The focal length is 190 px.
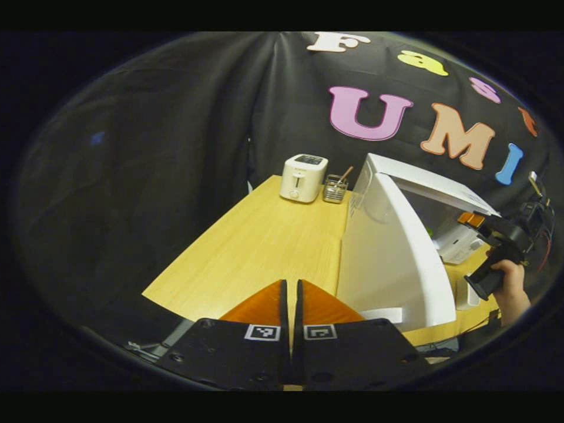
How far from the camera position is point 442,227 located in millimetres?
438

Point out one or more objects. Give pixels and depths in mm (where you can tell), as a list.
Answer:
- door [392, 258]
- worktop [263, 247]: 457 mm

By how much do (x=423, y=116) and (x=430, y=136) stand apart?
0.094 metres

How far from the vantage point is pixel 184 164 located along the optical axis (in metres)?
0.533

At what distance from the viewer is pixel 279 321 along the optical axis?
8.1 cm

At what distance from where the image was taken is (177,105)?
1.297ft

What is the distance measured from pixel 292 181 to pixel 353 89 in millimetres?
482

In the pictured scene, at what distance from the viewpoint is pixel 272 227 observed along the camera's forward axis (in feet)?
1.750

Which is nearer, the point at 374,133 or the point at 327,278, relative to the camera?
the point at 327,278

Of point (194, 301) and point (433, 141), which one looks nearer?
point (194, 301)

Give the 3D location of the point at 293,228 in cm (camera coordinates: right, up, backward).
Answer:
(3.3, -5.7, -53.6)

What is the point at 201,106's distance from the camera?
47.3 centimetres

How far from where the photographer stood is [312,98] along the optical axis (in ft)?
2.011

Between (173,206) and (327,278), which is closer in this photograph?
(327,278)

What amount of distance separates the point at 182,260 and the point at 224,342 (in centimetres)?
38.8

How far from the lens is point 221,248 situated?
1.422 ft

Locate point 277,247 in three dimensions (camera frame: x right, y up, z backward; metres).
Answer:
(-0.012, -0.102, -0.465)
